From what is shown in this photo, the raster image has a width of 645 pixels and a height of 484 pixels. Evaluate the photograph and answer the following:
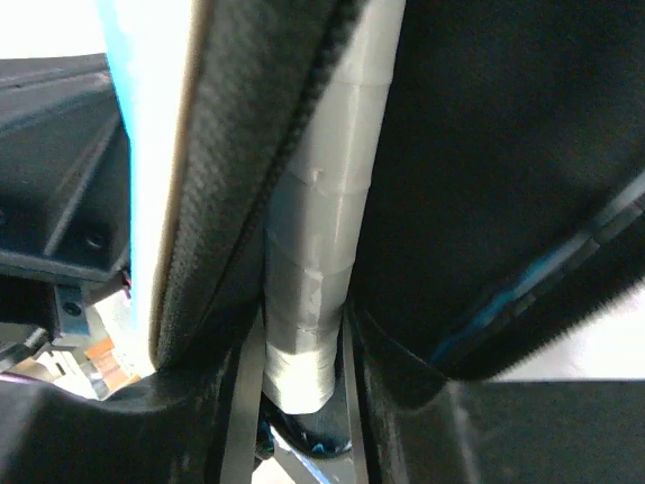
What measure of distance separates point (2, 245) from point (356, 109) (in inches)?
4.36

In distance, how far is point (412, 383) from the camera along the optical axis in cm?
7.7

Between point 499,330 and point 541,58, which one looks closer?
point 541,58

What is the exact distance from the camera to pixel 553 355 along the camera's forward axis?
103 millimetres

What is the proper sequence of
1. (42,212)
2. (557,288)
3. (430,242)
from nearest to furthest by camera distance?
(557,288) → (430,242) → (42,212)

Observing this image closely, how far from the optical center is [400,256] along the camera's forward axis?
0.422 feet

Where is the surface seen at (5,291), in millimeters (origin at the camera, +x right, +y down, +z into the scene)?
(-104, 16, 143)

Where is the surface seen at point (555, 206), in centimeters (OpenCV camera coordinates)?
(4.6, -0.7, 8.7)

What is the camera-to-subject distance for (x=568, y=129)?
0.079m

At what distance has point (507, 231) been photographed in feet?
0.323

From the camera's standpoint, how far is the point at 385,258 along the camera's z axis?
134mm

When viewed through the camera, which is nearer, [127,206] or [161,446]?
[161,446]

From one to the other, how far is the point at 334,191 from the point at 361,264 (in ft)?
0.156

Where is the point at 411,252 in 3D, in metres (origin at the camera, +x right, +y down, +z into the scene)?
(0.025, 0.003, 0.124)

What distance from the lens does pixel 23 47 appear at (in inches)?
12.54

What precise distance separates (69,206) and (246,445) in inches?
3.57

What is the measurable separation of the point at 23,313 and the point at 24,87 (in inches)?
2.78

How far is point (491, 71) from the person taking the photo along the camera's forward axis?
3.30 inches

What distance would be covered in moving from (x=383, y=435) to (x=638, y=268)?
0.056 metres

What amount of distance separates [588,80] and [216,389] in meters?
0.090

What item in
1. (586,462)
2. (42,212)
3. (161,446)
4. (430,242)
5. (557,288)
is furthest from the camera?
(42,212)

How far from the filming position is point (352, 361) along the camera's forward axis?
0.121 m

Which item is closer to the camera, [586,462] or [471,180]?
[586,462]
